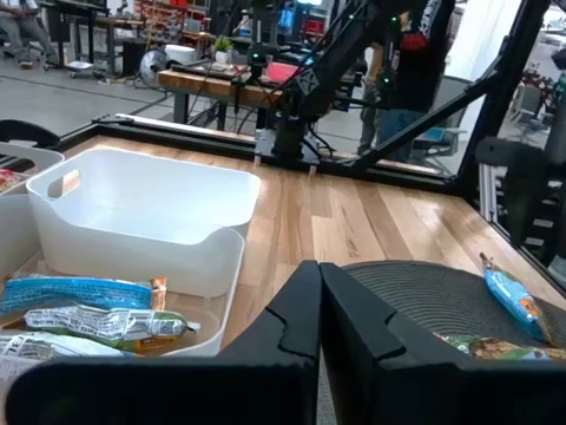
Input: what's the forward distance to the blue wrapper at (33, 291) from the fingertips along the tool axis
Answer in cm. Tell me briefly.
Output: 15.3 centimetres ahead.
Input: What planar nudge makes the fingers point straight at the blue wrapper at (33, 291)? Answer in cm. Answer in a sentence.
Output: Translate 20.5 centimetres to the left and 9.5 centimetres down.
